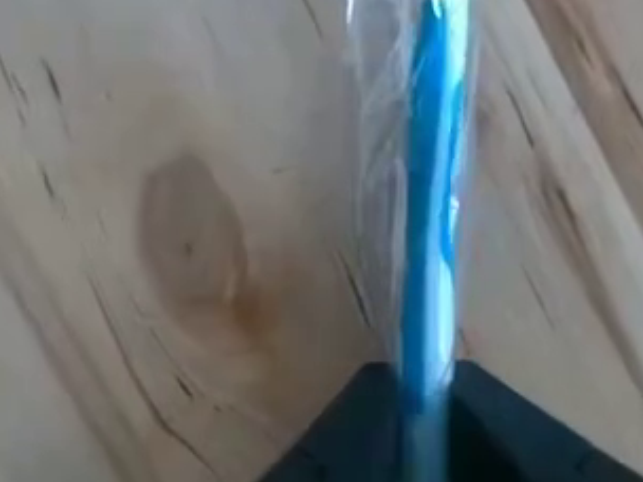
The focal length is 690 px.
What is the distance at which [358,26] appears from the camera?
112 millimetres

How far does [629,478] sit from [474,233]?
0.052 metres

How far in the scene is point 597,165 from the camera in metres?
0.109

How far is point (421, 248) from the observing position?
0.340ft

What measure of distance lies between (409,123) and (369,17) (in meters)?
0.019

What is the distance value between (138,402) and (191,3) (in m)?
0.065

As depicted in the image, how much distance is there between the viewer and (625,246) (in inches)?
4.27

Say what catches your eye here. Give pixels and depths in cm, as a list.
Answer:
- wrapped blue toothbrush [428, 140]: 10.6 cm

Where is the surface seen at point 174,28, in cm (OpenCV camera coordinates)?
(-2.3, -3.4, 11.3)

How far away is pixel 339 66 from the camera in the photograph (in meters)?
0.112

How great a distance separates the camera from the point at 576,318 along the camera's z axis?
10.9cm

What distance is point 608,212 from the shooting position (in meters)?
0.109

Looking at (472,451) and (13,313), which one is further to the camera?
(13,313)

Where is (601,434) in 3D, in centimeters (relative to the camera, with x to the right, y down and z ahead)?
(4.6, 3.2, 10.8)

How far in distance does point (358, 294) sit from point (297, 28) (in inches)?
1.74

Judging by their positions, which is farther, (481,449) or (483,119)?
(483,119)

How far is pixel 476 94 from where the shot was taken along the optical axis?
0.362 feet
